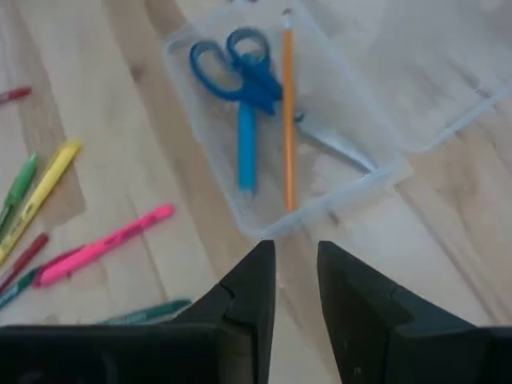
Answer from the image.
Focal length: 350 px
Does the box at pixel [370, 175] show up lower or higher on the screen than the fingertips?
higher
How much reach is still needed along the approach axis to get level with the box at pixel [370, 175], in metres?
0.167
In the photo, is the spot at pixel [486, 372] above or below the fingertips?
below
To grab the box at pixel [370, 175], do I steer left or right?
right
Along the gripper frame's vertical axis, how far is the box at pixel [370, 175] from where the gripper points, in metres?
down 0.026
